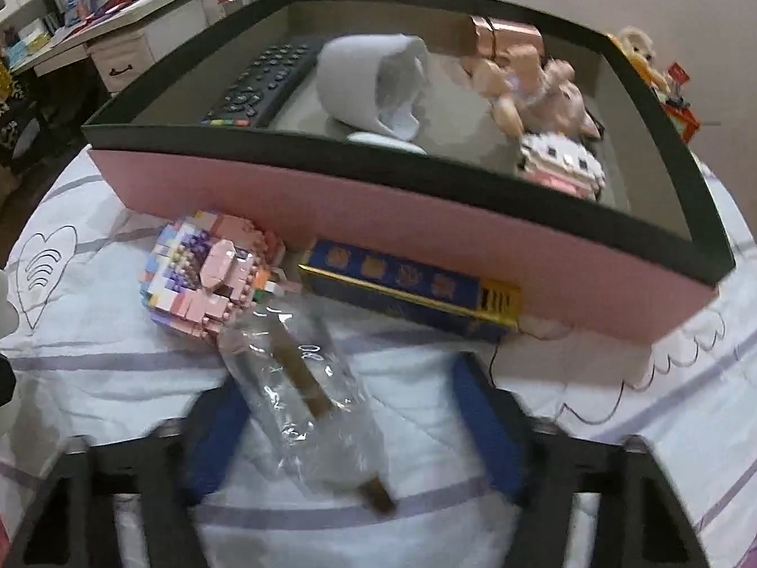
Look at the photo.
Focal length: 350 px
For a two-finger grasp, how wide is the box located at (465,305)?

2.0 cm

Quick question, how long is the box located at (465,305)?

7.8 cm

